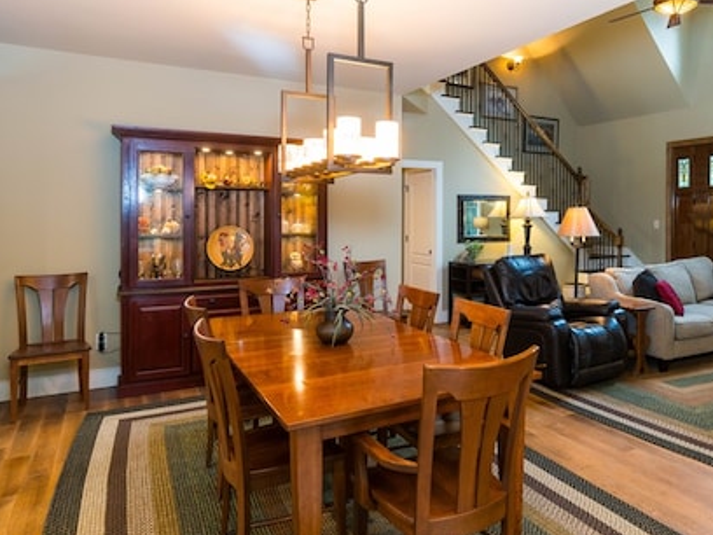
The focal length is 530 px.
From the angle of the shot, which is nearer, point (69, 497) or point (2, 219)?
point (69, 497)

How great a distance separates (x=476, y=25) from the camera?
134 inches

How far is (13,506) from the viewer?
2.84m

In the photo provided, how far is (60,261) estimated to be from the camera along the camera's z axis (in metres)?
4.53

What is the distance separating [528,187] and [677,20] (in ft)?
9.69

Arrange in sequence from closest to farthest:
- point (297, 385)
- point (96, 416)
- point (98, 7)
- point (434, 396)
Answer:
1. point (434, 396)
2. point (297, 385)
3. point (98, 7)
4. point (96, 416)

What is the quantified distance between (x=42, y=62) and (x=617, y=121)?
770 cm

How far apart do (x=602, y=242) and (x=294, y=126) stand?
542cm

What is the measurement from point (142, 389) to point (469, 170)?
4.59m

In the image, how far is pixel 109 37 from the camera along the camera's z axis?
13.0 feet

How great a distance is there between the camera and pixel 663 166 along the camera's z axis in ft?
24.3

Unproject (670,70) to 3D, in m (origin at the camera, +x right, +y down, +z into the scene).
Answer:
(4.26, -2.67, 6.59)

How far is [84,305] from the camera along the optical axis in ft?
14.6

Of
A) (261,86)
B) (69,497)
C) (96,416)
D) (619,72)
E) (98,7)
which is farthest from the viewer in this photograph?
(619,72)

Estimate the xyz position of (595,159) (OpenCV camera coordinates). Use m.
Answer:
(4.10, -1.84, 8.56)

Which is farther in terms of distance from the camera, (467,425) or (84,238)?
(84,238)

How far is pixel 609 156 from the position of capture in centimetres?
830

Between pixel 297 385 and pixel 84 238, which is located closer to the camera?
pixel 297 385

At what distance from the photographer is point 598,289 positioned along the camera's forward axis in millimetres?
4939

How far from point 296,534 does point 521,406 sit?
0.81 metres

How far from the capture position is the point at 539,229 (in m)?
7.40

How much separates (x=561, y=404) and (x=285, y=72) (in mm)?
3617

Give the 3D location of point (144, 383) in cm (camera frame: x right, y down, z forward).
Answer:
(-163, 89, 443)
